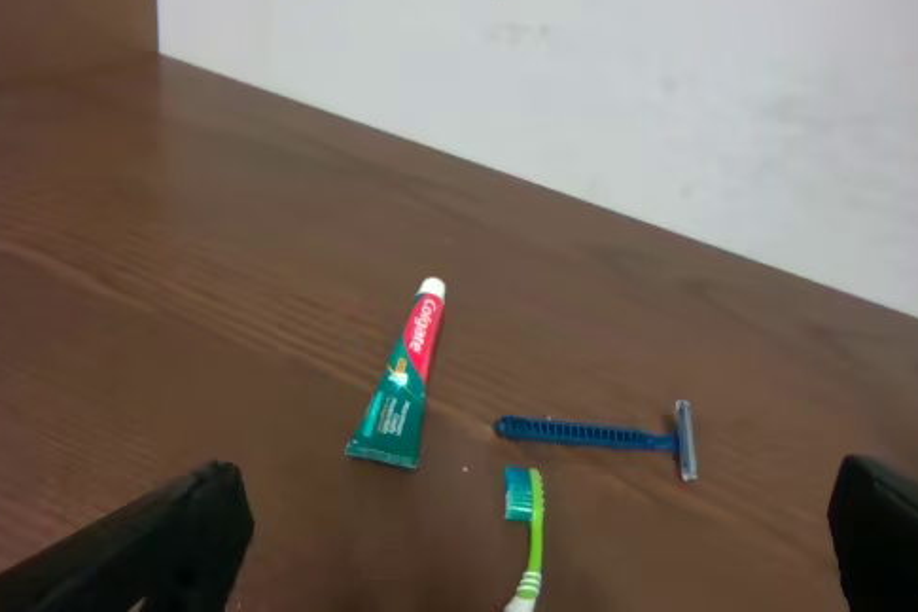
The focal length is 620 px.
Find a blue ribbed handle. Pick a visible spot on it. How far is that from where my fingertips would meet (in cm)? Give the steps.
Where the fingertips would meet: pixel (519, 490), depth ≈ 9.5 cm
Blue ribbed handle: pixel (564, 432), depth ≈ 33.8 cm
Forward = object depth - fingertip depth = 33.8 - 9.5 = 24.3 cm
Right of the fingertips ≈ 2.3 cm
Down from the fingertips ≈ 5.4 cm
Total distance = √(forward² + right² + down²) = √(24.3² + 2.3² + 5.4²) = 25.0 cm
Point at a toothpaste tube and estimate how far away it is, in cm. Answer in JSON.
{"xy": [383, 442], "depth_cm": 29.6}
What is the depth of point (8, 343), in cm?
29.9
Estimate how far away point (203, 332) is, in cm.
33.9
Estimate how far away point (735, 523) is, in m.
0.322
